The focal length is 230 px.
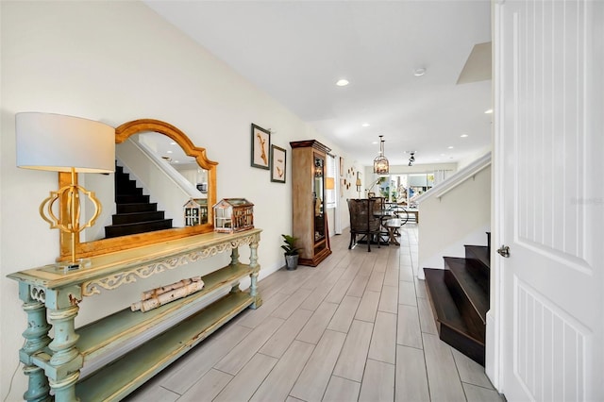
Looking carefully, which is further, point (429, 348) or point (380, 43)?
point (380, 43)

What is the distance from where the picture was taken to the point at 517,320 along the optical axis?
1216 millimetres

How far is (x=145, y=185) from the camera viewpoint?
1.77m

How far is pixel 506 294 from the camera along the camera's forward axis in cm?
133

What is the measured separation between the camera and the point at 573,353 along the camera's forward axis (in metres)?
0.81

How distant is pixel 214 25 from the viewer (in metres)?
1.99

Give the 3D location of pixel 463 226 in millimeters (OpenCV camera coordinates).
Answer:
(2038, 315, 2955)

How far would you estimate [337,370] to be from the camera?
5.19 ft

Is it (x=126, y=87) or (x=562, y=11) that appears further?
(x=126, y=87)

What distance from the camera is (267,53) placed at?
2.36 metres

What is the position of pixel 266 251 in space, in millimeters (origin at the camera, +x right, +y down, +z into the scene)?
(-513, 732, 3402)

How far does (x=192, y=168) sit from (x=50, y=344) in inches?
57.2

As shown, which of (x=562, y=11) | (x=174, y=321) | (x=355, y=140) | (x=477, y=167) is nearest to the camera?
(x=562, y=11)

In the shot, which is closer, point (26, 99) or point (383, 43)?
point (26, 99)

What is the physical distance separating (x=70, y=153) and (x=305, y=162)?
3.09 m

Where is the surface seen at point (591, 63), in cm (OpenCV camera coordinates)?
(91, -43, 74)

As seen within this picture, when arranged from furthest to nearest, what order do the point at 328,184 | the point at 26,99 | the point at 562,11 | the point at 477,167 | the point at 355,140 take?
the point at 355,140, the point at 328,184, the point at 477,167, the point at 26,99, the point at 562,11

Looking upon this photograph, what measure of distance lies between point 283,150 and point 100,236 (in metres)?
2.72

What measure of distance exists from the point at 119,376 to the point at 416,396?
173cm

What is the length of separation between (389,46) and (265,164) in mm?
1964

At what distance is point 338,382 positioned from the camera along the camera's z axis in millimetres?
1480

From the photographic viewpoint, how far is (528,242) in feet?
3.64

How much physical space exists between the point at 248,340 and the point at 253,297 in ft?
1.69
